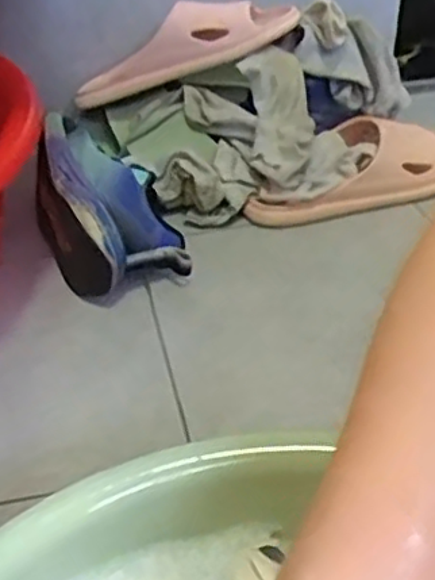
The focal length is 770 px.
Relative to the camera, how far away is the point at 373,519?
0.798ft

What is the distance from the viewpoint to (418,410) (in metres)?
0.253

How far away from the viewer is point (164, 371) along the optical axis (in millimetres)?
626

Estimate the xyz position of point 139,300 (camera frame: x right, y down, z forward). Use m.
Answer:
(-0.071, 0.010, 0.700)

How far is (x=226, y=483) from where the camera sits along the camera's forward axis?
1.229 ft

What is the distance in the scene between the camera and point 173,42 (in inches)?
31.92

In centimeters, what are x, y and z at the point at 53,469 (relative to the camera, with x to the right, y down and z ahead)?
(-12.0, 13.1, 55.3)

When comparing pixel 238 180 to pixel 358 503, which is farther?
pixel 238 180

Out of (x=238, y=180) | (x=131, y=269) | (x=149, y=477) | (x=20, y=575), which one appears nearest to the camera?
(x=20, y=575)

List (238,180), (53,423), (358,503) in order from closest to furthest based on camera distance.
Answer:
(358,503) < (53,423) < (238,180)

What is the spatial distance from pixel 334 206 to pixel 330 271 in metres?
0.096

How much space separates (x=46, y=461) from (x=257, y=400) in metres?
0.164

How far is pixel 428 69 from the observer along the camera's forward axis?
1.112m

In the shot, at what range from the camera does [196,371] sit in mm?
623

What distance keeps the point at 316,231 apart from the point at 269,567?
1.524 feet

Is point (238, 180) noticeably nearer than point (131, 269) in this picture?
No

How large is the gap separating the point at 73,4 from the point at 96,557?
65.9 centimetres

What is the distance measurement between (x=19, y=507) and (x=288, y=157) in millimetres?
460

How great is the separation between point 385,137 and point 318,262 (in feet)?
0.565

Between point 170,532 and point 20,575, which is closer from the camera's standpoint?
point 20,575

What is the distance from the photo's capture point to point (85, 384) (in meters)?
0.622

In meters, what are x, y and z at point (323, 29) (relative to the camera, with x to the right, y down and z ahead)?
(0.113, -0.278, 0.825)

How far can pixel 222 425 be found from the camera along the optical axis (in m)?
0.575
